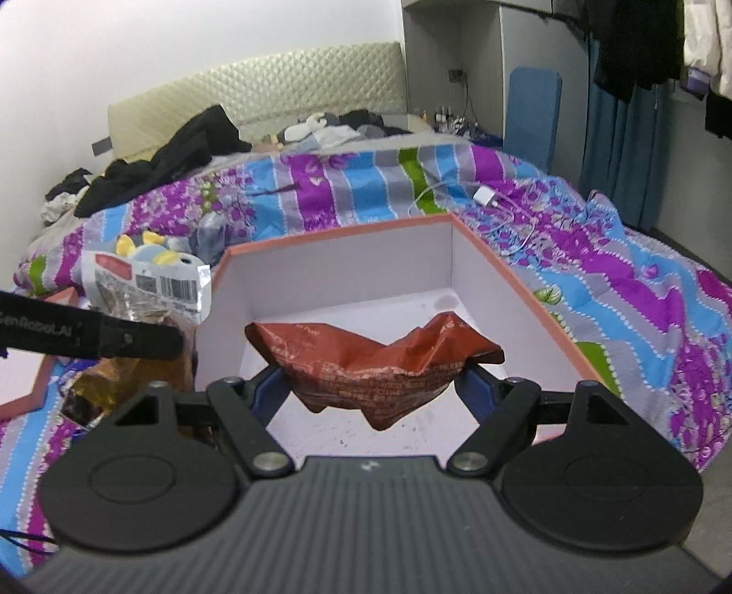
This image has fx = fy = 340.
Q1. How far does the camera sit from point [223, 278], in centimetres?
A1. I'd estimate 38.2 centimetres.

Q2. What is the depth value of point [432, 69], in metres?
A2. Estimated at 1.802 metres.

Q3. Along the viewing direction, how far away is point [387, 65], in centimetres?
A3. It's 172.3 centimetres away.

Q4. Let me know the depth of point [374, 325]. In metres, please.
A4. Its depth is about 0.443 metres.

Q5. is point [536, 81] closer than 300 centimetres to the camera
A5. yep

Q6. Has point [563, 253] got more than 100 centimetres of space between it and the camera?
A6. nope

